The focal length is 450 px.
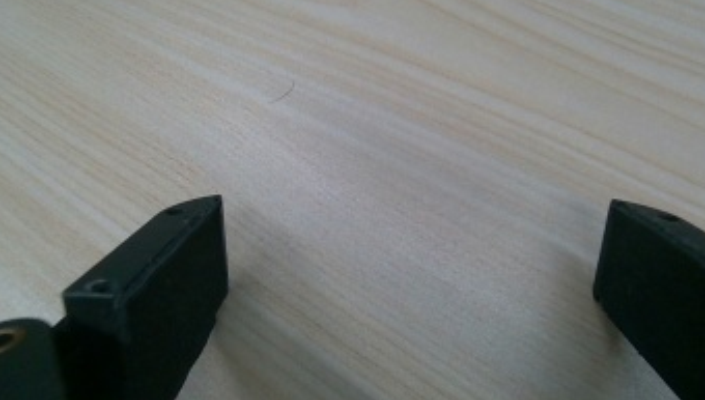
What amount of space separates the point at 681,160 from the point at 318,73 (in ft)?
0.335

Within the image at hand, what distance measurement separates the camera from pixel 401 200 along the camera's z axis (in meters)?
0.113

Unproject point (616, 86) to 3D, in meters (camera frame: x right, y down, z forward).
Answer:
(0.077, -0.033, 0.127)

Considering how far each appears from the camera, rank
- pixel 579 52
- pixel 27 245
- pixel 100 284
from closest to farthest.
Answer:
1. pixel 100 284
2. pixel 27 245
3. pixel 579 52

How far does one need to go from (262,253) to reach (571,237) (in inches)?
2.91

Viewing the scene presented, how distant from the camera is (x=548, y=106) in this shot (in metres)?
0.125

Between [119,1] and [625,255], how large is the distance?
16.2cm

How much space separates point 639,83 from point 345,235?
9.8 cm

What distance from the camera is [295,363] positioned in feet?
0.316

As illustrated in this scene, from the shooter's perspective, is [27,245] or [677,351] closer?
[677,351]

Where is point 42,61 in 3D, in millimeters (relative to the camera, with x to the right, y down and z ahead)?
(-94, -42, 137)

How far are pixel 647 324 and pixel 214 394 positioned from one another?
0.271ft

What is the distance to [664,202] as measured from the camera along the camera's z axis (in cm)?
11.1

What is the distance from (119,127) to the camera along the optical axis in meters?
0.125

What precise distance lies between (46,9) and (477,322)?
16.3cm

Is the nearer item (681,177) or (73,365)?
(73,365)

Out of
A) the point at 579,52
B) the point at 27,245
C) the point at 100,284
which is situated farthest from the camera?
the point at 579,52

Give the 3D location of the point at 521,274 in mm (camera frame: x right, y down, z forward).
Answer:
(39, 17, 103)

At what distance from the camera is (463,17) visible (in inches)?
5.57

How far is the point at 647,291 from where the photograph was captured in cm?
7.4

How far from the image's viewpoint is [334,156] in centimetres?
11.9

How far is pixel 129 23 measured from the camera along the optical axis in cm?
14.3

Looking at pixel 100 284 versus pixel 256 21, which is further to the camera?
pixel 256 21
